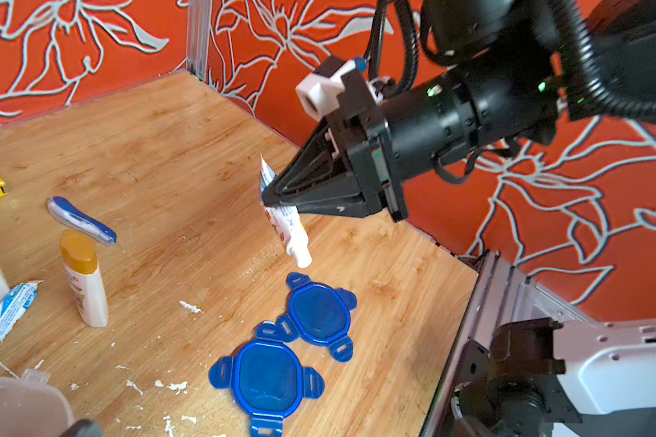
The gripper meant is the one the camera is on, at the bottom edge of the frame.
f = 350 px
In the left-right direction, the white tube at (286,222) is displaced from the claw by 0.8 cm right.
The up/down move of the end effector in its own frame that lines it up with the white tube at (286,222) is 2.9 cm down.
